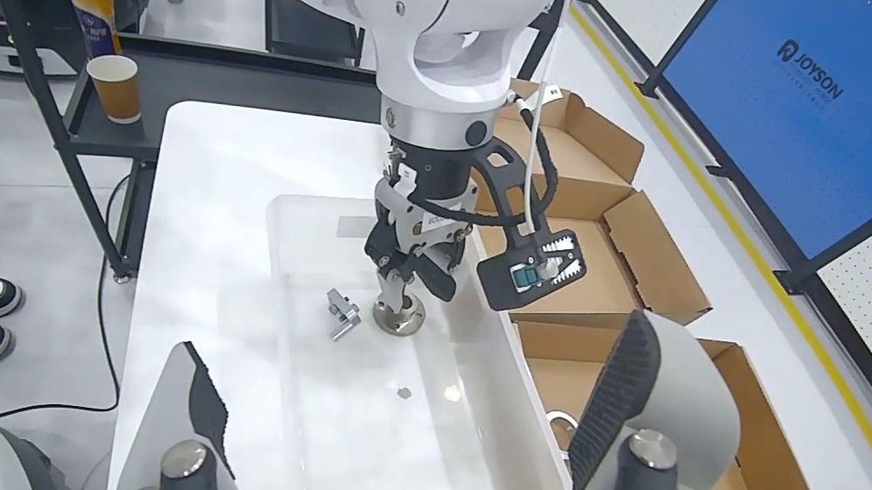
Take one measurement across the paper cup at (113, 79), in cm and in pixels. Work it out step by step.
Physical span ≈ 10.9 cm
Endpoints: (111, 55), (117, 122)
Span in pixels = √((117 - 111)² + (122 - 55)²) = 67 px
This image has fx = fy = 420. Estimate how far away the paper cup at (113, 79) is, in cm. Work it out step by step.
Depth = focal length × physical span / span in pixels = 420 × 10.9 / 67 = 68.3 cm
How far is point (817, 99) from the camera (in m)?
1.684
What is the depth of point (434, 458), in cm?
36.7
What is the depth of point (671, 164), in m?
2.084
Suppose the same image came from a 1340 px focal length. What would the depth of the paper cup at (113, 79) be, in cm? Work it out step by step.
Depth = focal length × physical span / span in pixels = 1340 × 10.9 / 67 = 218.0 cm
